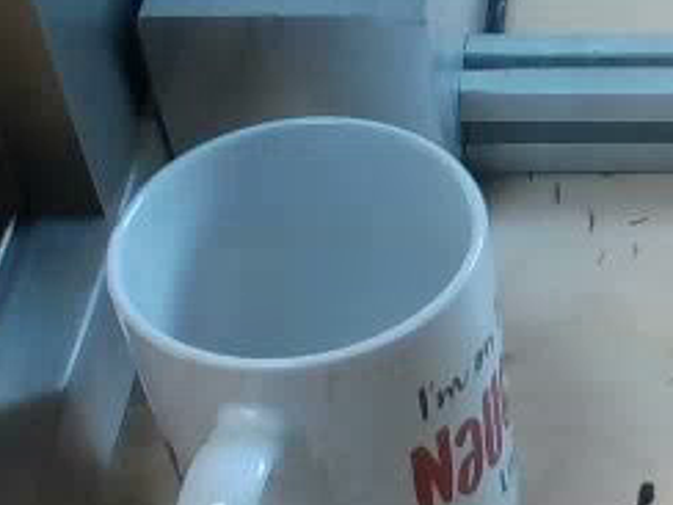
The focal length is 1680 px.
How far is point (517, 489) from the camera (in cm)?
43.2
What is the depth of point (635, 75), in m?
0.508
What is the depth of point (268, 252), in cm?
40.4
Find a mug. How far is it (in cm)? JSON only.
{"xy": [302, 269], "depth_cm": 41.1}
